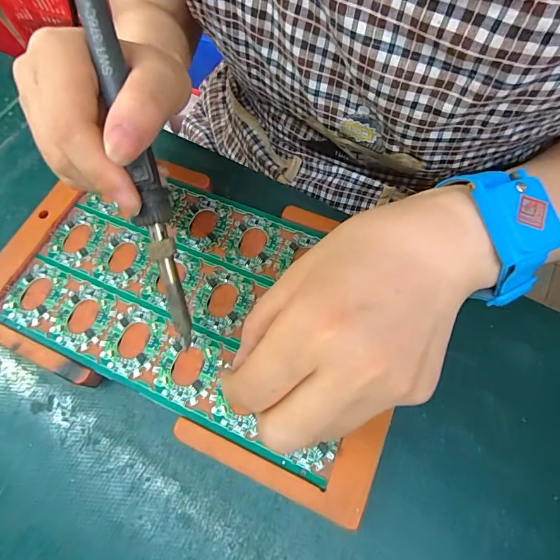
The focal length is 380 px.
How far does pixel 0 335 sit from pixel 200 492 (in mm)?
136

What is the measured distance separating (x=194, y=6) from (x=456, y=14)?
6.61 inches

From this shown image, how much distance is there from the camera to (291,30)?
0.18m

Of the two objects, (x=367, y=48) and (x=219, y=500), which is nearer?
(x=367, y=48)

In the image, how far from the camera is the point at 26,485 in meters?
0.20

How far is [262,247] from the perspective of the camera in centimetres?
23.1

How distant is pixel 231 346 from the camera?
21.1cm

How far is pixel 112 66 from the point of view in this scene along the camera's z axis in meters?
0.16

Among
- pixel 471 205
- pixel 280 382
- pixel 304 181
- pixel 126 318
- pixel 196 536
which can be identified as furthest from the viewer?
pixel 304 181

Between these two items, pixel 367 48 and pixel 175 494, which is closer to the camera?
pixel 367 48

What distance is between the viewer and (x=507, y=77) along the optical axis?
148mm

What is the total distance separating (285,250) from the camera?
0.751 ft

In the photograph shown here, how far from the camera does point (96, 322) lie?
0.22m

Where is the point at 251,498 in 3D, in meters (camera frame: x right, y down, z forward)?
(-0.013, 0.103, 0.196)

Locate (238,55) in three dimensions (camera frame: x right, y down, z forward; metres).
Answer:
(-0.026, -0.140, 0.226)

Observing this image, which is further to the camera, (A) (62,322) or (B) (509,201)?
(A) (62,322)

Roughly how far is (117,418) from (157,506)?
0.05 meters

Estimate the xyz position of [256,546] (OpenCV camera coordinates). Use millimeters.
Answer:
(-11, 121, 189)

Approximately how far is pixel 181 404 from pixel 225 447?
0.03 meters

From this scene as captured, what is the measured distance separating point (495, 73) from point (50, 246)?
0.26 metres

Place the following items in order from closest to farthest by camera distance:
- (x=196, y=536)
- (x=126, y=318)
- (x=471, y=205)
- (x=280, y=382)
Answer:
(x=280, y=382) < (x=471, y=205) < (x=196, y=536) < (x=126, y=318)

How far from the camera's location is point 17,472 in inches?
8.05

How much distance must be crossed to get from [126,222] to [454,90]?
0.650 feet
